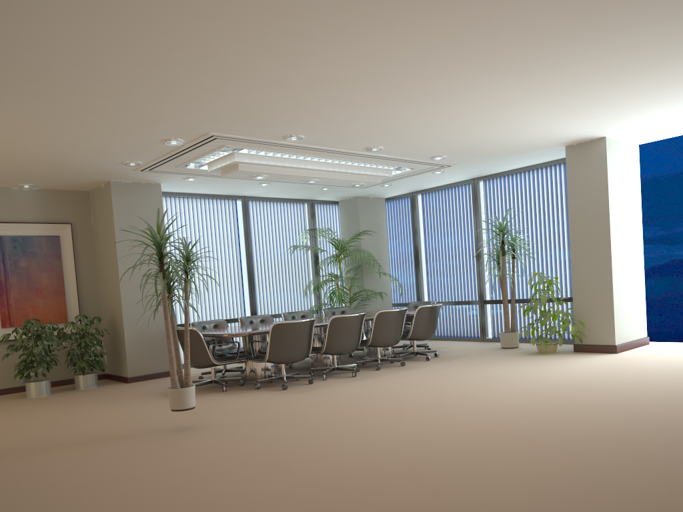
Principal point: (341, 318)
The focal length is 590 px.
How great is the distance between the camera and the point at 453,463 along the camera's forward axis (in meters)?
3.92

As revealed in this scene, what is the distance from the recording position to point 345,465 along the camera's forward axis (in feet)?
13.3

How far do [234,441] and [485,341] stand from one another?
707 centimetres

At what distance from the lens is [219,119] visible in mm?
6069

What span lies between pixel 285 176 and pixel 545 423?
17.2 feet

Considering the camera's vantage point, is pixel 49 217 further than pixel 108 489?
Yes

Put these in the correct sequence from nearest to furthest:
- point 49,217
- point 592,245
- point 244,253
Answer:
point 592,245 → point 49,217 → point 244,253

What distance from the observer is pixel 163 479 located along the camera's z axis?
4.04m

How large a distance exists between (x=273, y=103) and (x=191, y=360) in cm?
343

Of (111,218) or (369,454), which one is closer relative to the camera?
(369,454)

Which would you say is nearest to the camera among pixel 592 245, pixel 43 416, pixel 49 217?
pixel 43 416

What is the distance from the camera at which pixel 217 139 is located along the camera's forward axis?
6.82 meters

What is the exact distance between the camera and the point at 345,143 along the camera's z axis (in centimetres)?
751

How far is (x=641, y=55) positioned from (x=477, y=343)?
6342 mm

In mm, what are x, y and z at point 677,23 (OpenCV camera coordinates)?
(2559, -2248, 4482)

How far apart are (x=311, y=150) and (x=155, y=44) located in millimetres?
3634

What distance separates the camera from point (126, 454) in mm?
4762

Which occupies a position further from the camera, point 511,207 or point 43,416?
point 511,207

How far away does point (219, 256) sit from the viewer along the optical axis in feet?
35.4

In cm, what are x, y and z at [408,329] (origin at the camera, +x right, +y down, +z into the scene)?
(113, 19, 990)

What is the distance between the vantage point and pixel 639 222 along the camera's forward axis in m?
8.90

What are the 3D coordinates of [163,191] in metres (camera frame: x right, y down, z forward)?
(-3.01, -2.15, 9.95)

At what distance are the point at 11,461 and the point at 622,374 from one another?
623 centimetres
